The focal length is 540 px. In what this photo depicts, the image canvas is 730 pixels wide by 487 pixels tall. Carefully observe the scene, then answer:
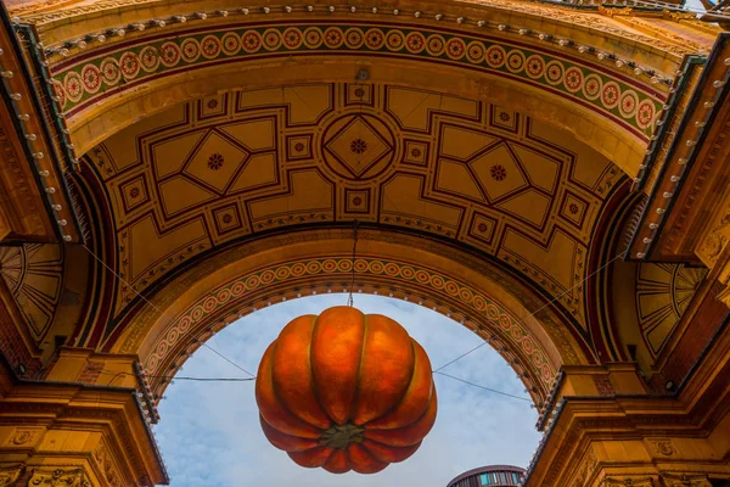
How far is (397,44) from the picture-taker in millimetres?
5836

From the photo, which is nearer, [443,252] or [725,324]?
[725,324]

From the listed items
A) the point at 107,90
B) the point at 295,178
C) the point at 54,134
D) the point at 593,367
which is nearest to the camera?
the point at 54,134

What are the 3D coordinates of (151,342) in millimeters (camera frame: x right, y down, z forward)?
(-2586, 1201, 6520)

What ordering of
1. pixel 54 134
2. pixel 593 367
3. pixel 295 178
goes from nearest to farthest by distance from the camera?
pixel 54 134 < pixel 593 367 < pixel 295 178

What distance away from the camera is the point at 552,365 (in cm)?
652

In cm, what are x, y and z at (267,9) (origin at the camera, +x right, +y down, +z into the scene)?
(-97, -232, 534)

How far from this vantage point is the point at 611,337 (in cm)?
645

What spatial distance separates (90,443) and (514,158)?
565 centimetres

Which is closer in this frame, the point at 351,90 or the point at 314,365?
the point at 314,365

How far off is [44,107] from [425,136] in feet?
14.8

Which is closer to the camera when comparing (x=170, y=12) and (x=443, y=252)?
(x=170, y=12)

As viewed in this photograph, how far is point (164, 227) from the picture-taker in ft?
23.4

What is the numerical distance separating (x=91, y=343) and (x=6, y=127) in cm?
336

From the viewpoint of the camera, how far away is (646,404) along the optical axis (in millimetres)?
5340

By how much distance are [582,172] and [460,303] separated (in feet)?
7.99

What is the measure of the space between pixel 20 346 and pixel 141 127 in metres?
2.71

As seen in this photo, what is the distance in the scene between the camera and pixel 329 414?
4.04 m

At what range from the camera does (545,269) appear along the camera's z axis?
7.24 m

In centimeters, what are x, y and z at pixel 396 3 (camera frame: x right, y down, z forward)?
(32, -248, 555)

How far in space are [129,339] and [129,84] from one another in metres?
2.99

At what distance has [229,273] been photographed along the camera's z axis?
7.41 metres

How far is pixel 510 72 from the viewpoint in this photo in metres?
5.51
